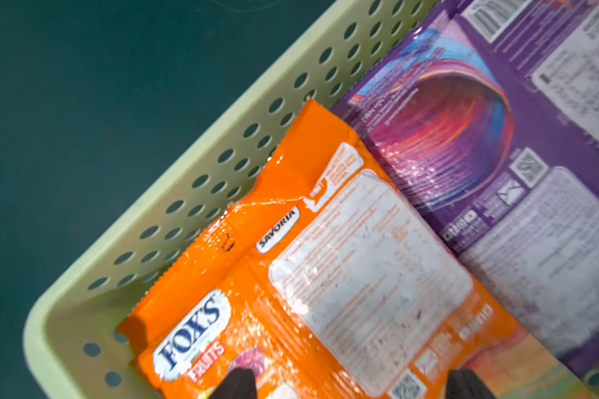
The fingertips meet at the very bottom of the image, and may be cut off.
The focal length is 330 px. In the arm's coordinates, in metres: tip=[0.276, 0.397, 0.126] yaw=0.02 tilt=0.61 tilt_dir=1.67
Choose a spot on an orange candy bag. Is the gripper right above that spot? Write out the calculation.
Orange candy bag: at (321, 270)
Where the gripper would land: (350, 352)
Gap right in the image: about -0.011 m
Gap up in the image: about 0.029 m
Image right, in the arm's axes = (cos(yaw), sin(yaw)) = (cos(0.02), sin(0.02)) = (1.000, 0.020)
Image up, in the arm's axes = (-sin(yaw), cos(yaw)) = (-0.020, 1.000)
Move = gap right * image right + gap up * image up = -0.011 * (1.000, 0.020) + 0.029 * (-0.020, 1.000) = (-0.012, 0.029) m
New position = tip + move = (0.276, 0.397) + (-0.012, 0.029) = (0.264, 0.426) m
Length of the move = sqrt((-0.012)^2 + 0.029^2) = 0.031 m
Lined up (within 0.02 m)? 0.031 >= 0.02, so no
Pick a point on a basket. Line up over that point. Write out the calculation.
Basket: at (190, 199)
Where the gripper would land: (350, 352)
Gap right in the image: about -0.068 m
Gap up in the image: about 0.056 m
Image right, in the arm's axes = (cos(yaw), sin(yaw)) = (cos(0.02), sin(0.02)) = (1.000, 0.020)
Image up, in the arm's axes = (-sin(yaw), cos(yaw)) = (-0.020, 1.000)
Move = gap right * image right + gap up * image up = -0.068 * (1.000, 0.020) + 0.056 * (-0.020, 1.000) = (-0.069, 0.055) m
New position = tip + move = (0.276, 0.397) + (-0.069, 0.055) = (0.207, 0.452) m
Length of the move = sqrt((-0.069)^2 + 0.055^2) = 0.088 m
Lined up to begin with (within 0.02 m)? 0.088 >= 0.02, so no
